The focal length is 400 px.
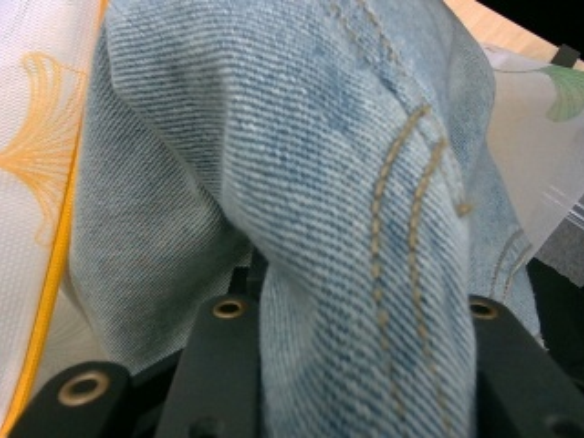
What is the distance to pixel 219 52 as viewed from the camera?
0.064 meters

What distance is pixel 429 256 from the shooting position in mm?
59

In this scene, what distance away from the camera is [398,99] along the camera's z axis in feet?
0.213

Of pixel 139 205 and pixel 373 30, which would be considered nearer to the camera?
pixel 373 30

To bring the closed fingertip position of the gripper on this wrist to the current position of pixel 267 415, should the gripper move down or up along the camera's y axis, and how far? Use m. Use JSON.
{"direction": "down", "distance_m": 0.022}

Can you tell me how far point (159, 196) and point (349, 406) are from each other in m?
0.060

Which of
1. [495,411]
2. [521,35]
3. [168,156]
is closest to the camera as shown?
[495,411]

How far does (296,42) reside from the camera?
0.063 meters

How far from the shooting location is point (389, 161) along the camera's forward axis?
6.1 cm

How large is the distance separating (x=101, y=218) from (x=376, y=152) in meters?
0.067

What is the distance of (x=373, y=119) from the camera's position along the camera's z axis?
2.45 inches

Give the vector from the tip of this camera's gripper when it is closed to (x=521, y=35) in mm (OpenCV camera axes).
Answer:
(230, -201, 298)

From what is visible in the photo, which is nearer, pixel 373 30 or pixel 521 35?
pixel 373 30

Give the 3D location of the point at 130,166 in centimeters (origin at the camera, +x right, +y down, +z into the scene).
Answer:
(-3.6, -1.2, 8.8)

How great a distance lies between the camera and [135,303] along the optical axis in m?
0.098

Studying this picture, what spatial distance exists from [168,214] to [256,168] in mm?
37

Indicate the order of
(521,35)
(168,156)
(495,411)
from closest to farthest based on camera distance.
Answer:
(495,411) < (168,156) < (521,35)

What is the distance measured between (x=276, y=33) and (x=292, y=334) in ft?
0.156

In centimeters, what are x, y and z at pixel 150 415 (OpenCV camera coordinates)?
(-2.5, 3.4, 6.9)

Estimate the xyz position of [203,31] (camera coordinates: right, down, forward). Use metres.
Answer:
(-0.015, -0.031, 0.066)

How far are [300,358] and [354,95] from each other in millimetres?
42

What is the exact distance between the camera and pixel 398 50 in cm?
6.9

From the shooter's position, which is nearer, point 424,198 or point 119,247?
point 424,198

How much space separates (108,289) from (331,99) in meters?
0.072

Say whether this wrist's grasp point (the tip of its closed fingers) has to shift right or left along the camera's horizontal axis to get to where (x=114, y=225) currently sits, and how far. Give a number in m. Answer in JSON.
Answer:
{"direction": "left", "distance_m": 0.053}

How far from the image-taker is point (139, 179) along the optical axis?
89mm

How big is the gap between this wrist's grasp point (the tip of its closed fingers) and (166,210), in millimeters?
47
